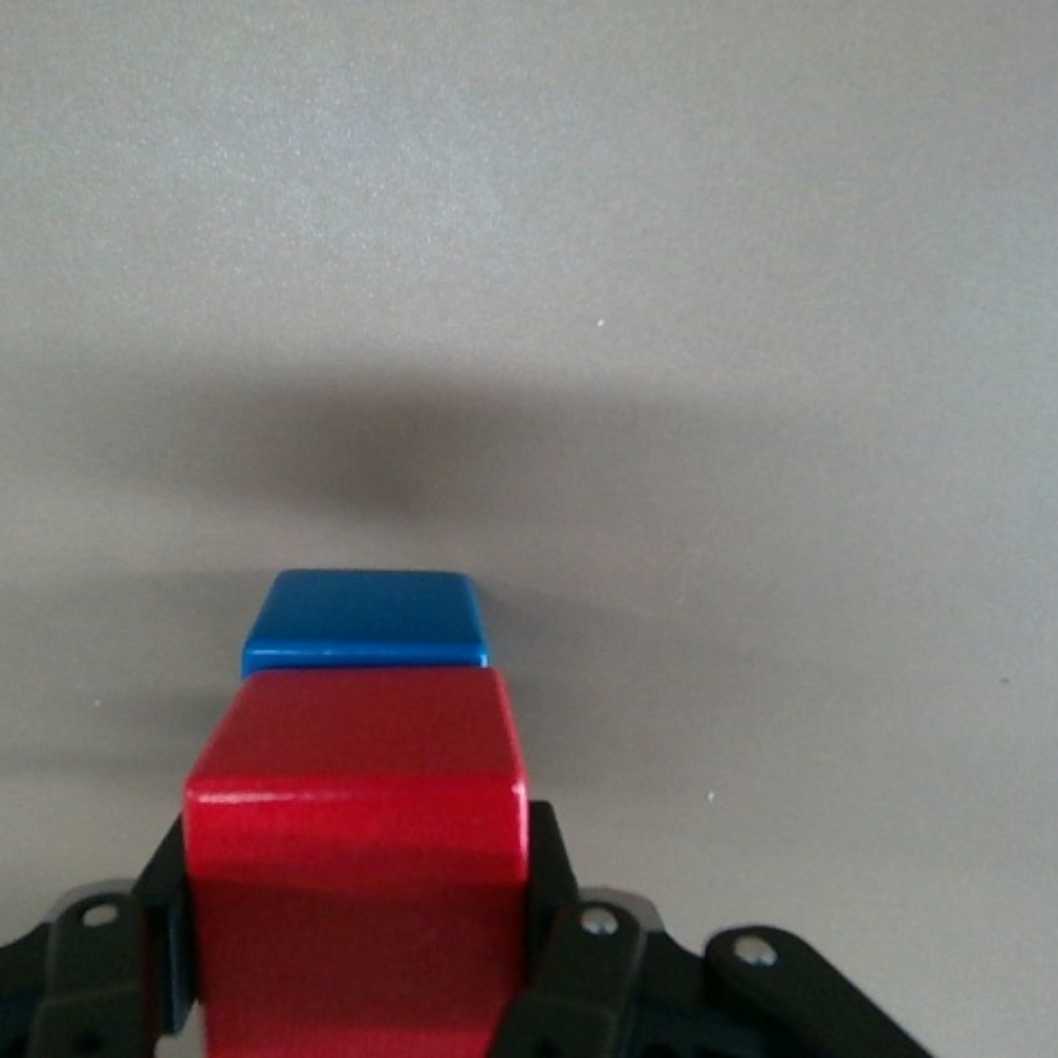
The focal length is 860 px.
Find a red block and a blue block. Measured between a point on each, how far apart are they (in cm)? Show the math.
Red block: pixel (355, 794), depth ~ 12.0 cm
Blue block: pixel (327, 618), depth ~ 18.3 cm
Difference across the image ~ 2.2 cm
Depth difference = 18.3 - 12.0 = 6.3 cm
Total distance = sqrt(difference across the image**2 + depth difference**2) = sqrt(2.2**2 + 6.3**2) = 6.7 cm
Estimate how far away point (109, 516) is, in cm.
20.8
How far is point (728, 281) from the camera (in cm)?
19.9
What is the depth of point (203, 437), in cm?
20.4
